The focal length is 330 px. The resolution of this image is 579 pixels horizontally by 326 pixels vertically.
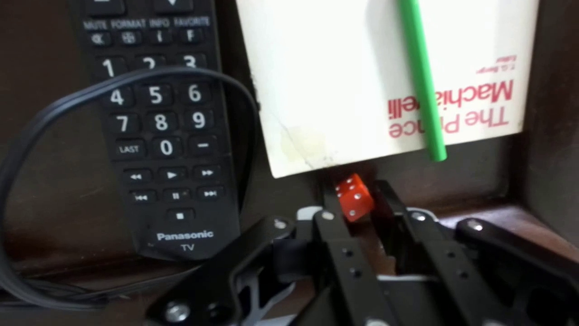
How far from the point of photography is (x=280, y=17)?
14.0 cm

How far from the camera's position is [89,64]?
123 mm

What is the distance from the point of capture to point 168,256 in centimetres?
15.8

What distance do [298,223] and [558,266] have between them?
8.3cm

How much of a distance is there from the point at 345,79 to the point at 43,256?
0.624 feet

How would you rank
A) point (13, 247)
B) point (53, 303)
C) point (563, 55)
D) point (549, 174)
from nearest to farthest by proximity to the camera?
point (53, 303) → point (563, 55) → point (549, 174) → point (13, 247)

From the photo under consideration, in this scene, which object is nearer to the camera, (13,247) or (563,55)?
(563,55)

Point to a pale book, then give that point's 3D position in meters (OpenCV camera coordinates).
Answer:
(325, 91), at (0.015, -0.034, 0.152)

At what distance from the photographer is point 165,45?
0.398ft

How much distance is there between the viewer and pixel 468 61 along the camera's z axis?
0.15 m

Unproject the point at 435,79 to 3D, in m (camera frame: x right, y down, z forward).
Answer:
(0.065, -0.039, 0.152)

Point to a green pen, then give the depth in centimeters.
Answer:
(425, 86), 14.8 centimeters

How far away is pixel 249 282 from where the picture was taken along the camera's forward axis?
9.8 centimetres

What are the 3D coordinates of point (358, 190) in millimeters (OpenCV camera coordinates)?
(31, 13, 159)

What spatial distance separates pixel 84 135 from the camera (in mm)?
161

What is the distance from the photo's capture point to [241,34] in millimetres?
141

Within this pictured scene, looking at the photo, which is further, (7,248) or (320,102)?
(7,248)

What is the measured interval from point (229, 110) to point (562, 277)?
0.13 meters

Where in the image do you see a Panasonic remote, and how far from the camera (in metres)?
[167, 136], 0.135 metres

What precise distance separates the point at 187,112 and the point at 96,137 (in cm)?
6.3
